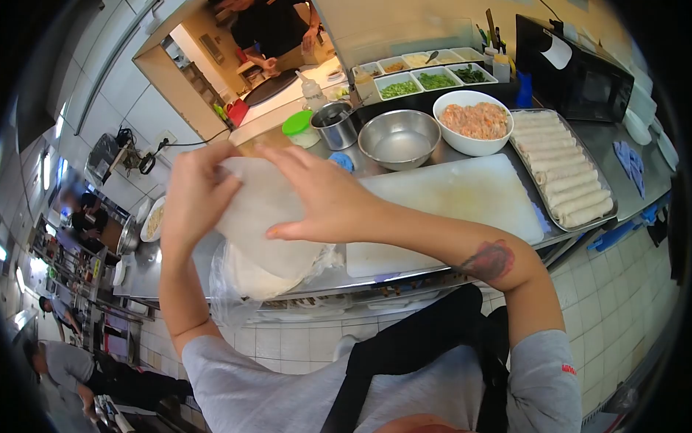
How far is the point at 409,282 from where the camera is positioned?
0.467 meters

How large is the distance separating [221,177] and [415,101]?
0.599 metres

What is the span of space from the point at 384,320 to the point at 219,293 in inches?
36.47

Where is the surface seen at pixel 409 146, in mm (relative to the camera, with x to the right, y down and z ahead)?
(142, -157, 476)

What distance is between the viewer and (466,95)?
0.438 m

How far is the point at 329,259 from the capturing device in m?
0.400

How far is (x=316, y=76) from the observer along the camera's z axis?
973mm

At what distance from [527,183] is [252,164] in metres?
0.488

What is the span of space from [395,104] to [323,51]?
957 millimetres

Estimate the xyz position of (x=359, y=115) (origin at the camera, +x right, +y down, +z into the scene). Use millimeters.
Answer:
(36, -260, 542)

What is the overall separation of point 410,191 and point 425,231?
8.64 inches

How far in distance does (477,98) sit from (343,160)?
37.5cm

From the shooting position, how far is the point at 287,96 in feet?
3.435

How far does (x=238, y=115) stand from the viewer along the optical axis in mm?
1003

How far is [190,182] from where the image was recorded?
0.525 feet

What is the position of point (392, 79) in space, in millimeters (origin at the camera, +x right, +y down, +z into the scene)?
(138, -401, 563)

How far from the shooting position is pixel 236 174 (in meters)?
0.202

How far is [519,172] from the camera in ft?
1.202
